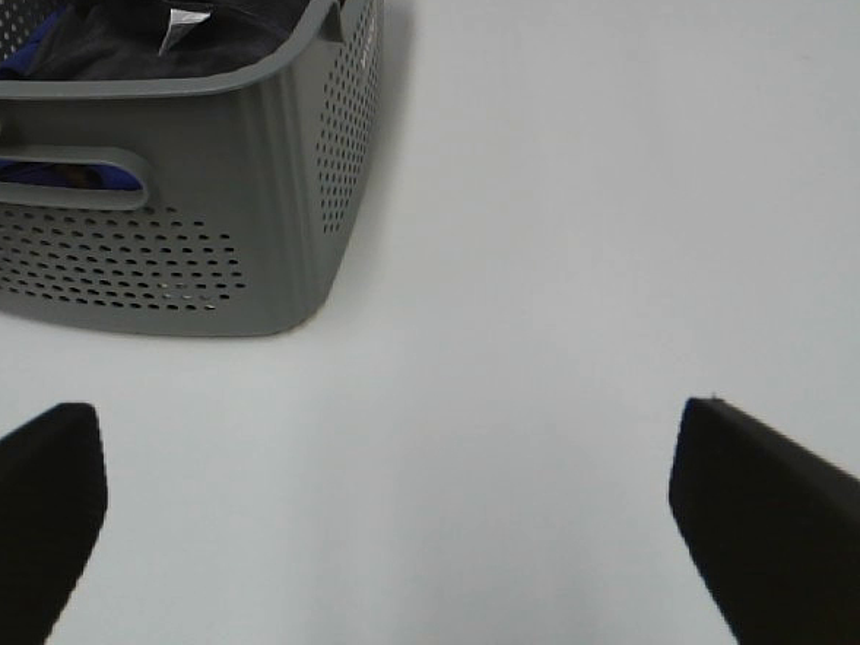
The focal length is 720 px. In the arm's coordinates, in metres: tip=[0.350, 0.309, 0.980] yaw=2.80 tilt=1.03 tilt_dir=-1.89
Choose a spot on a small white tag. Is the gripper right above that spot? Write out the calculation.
Small white tag: pixel (181, 25)
Where the gripper would land: below the image
Offset right in the image ~ -0.132 m
Offset up in the image ~ 0.344 m
Image right, in the arm's axes = (cos(yaw), sin(yaw)) = (cos(2.80), sin(2.80)) = (-0.942, 0.335)
Image up, in the arm's axes = (-sin(yaw), cos(yaw)) = (-0.335, -0.942)
Move = offset right * image right + offset up * image up = -0.132 * (-0.942, 0.335) + 0.344 * (-0.335, -0.942) = (0.009, -0.368) m
New position = tip + move = (0.350, 0.309) + (0.009, -0.368) = (0.359, -0.059) m
Distance to move = sqrt(0.009**2 + (-0.368)**2) = 0.368 m
Lined up (within 0.02 m)? 0.368 >= 0.02, so no
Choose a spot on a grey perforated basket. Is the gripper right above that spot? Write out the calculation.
Grey perforated basket: pixel (218, 207)
Where the gripper would land: below the image
Offset right in the image ~ -0.081 m
Offset up in the image ~ 0.177 m
Image right, in the arm's axes = (cos(yaw), sin(yaw)) = (cos(2.80), sin(2.80)) = (-0.942, 0.335)
Image up, in the arm's axes = (-sin(yaw), cos(yaw)) = (-0.335, -0.942)
Move = offset right * image right + offset up * image up = -0.081 * (-0.942, 0.335) + 0.177 * (-0.335, -0.942) = (0.017, -0.194) m
New position = tip + move = (0.350, 0.309) + (0.017, -0.194) = (0.367, 0.115) m
Distance to move = sqrt(0.017**2 + (-0.194)**2) = 0.195 m
Lined up (within 0.02 m)? 0.195 >= 0.02, so no
